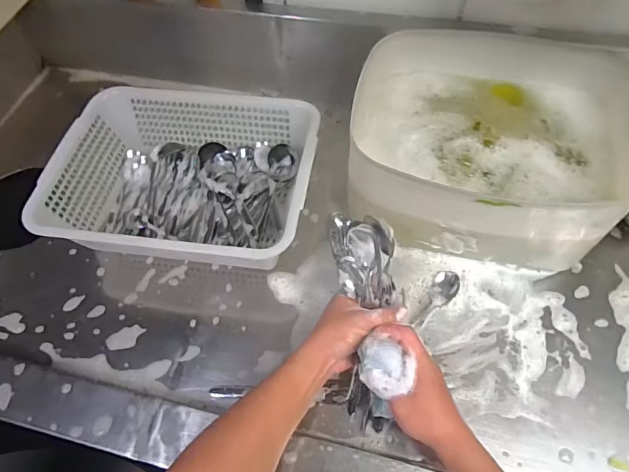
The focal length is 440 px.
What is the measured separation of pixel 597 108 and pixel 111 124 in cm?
77.1

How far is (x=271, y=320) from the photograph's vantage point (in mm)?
627

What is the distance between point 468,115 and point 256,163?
0.353 meters

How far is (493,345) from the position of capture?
1.937 feet

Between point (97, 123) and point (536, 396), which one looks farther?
point (97, 123)

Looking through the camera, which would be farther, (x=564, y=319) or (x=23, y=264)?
(x=23, y=264)

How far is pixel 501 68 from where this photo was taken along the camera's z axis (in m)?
0.727

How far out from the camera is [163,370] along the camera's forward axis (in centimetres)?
59.9

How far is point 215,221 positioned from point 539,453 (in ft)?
1.774

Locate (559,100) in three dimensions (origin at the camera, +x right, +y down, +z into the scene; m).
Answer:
(0.377, -0.208, 0.672)

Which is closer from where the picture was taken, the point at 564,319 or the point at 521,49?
the point at 564,319

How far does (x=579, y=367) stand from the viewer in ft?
1.865

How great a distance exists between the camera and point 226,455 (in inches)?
15.48

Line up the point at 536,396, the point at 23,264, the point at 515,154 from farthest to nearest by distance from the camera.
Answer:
the point at 23,264 > the point at 515,154 > the point at 536,396

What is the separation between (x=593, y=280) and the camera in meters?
0.635

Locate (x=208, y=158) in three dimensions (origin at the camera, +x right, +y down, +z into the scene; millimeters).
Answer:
(-182, -133, 749)

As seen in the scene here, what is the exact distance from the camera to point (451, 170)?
2.032 feet

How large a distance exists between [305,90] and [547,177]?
0.456 metres

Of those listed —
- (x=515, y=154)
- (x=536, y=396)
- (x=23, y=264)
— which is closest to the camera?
(x=536, y=396)

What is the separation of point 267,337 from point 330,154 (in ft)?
1.162

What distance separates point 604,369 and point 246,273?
50.4 cm

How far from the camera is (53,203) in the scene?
2.127 feet

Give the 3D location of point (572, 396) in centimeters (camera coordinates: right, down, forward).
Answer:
(32.4, 20.1, 54.9)
